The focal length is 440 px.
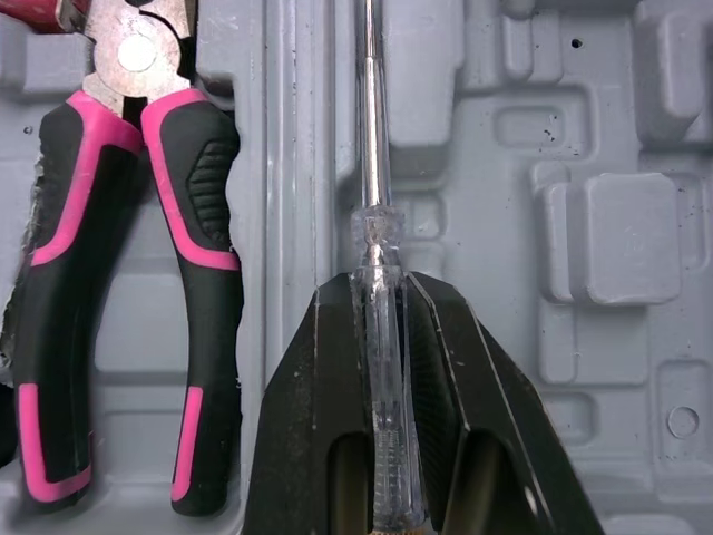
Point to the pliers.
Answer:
[206, 190]

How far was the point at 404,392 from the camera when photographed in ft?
0.30

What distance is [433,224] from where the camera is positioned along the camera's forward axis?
0.382ft

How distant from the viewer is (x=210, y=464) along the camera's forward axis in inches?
3.97

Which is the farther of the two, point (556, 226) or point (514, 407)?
point (556, 226)

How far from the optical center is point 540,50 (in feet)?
0.38

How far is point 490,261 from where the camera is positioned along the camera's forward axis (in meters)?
0.12

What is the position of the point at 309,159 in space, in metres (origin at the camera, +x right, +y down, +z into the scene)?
(-0.011, -0.025, 0.101)

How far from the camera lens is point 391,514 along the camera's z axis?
0.09 metres

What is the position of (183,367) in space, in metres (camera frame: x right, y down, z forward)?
(-0.047, 0.027, 0.117)

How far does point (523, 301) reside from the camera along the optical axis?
11.5 centimetres

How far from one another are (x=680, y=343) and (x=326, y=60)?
0.11 metres

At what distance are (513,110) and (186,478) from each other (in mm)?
123

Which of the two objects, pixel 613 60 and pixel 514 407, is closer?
pixel 514 407

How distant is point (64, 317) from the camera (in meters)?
0.10

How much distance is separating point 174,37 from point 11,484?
4.68 inches

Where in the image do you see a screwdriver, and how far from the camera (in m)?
(374, 212), 0.103 m
